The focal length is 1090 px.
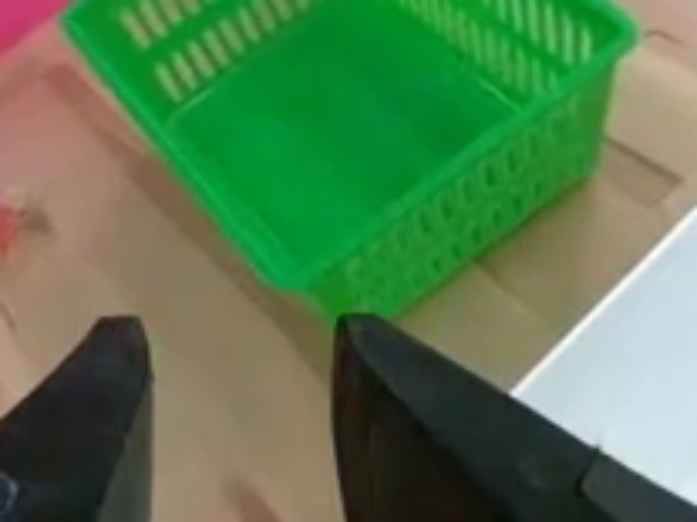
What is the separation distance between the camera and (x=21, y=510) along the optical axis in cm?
6.6

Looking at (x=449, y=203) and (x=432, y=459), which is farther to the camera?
(x=449, y=203)

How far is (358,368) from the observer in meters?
0.097

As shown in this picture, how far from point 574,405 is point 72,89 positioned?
0.259 m

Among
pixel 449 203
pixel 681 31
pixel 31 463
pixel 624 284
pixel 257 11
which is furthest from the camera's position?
pixel 257 11

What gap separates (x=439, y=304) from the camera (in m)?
0.319

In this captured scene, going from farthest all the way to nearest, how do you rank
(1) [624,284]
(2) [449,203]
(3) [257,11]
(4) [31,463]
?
(3) [257,11], (2) [449,203], (1) [624,284], (4) [31,463]

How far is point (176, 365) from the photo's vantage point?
1.089 feet

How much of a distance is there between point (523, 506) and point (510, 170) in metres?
0.225

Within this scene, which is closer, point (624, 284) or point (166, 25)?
point (624, 284)

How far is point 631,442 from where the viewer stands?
256mm

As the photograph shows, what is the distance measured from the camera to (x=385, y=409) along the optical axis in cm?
9.1

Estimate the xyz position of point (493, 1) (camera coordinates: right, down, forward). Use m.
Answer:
(0.041, -0.076, 0.328)

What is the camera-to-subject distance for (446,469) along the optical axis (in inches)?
3.12

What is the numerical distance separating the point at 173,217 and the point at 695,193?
16.0 cm

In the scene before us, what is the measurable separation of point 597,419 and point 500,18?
137 millimetres

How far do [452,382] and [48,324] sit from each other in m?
0.283

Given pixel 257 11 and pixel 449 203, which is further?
pixel 257 11

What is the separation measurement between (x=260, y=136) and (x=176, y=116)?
36 mm

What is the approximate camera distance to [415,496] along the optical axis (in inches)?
3.37

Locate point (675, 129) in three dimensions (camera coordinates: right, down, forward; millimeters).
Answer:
(91, -38, 331)

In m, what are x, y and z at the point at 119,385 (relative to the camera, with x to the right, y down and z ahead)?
(-0.018, 0.010, 0.087)

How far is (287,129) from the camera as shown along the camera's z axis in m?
0.369
